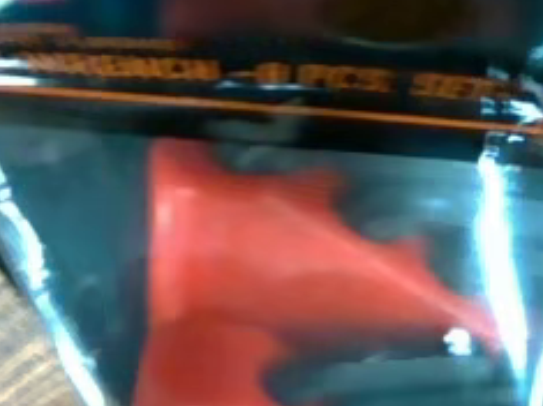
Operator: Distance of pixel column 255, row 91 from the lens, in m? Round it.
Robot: About 0.06 m
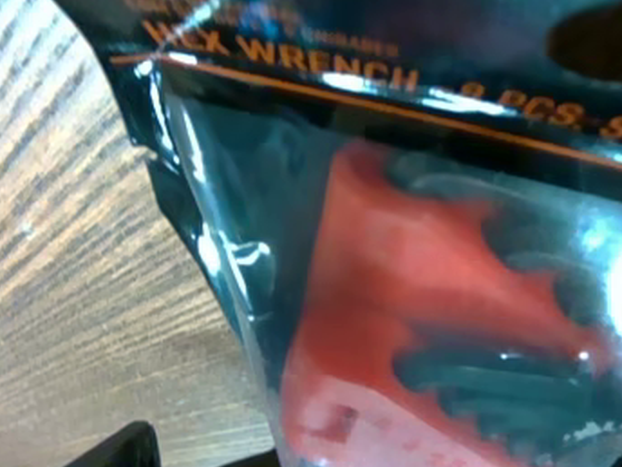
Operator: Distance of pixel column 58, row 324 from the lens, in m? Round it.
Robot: About 0.12 m
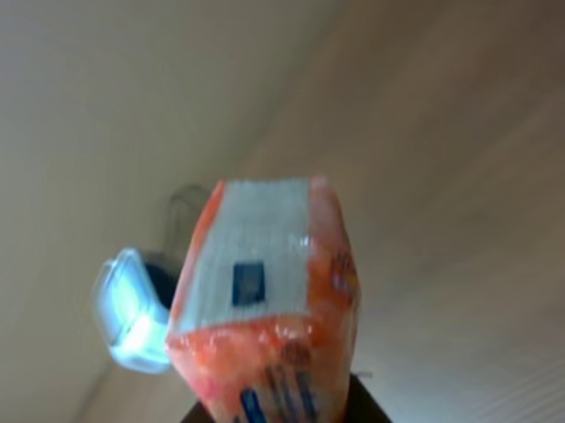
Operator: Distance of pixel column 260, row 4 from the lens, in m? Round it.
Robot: About 0.43 m
